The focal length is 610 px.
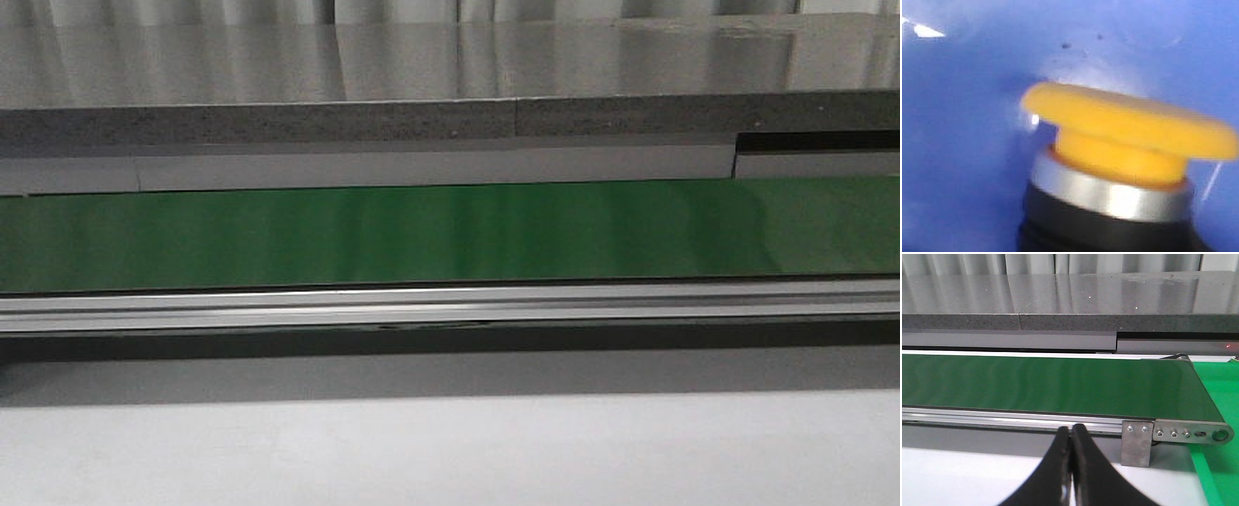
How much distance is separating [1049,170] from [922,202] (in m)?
0.034

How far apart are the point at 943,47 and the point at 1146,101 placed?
4.2cm

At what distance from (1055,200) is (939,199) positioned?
32mm

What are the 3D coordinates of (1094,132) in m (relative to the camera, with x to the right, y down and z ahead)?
(0.004, 0.001, 0.102)

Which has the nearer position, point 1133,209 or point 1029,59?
point 1133,209

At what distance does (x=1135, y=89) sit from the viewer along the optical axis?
12.9cm

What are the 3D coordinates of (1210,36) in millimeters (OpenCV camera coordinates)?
(29, -19, 131)

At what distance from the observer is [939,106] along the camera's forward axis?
0.124 m

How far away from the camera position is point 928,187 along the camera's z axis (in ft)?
0.411

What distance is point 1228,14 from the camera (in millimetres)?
131

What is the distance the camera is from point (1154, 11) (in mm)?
129

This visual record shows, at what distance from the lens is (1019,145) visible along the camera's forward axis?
12.7cm

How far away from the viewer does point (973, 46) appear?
12.5cm

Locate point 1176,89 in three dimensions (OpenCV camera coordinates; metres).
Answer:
(0.022, -0.008, 0.130)

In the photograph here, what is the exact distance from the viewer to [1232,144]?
0.349 ft

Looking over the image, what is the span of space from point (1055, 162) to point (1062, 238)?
1.3 cm

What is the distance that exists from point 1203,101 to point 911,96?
6.1 centimetres

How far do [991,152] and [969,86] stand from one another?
1.4 centimetres

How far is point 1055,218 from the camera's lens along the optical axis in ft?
0.343
